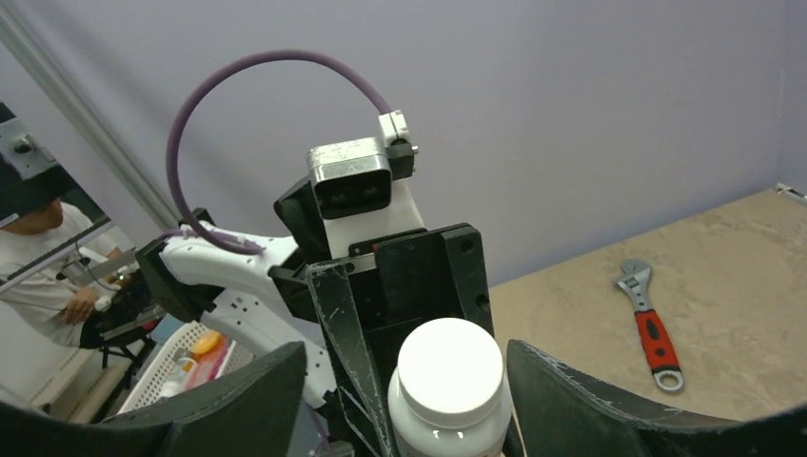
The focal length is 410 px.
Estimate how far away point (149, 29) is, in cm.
60.2
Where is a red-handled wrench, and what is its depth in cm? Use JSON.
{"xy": [659, 352], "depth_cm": 55.7}
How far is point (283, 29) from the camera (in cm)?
60.7
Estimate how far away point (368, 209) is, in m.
0.242
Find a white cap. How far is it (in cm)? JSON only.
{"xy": [449, 356], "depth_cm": 15.1}
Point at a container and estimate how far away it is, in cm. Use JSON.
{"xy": [449, 389], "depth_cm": 14.1}
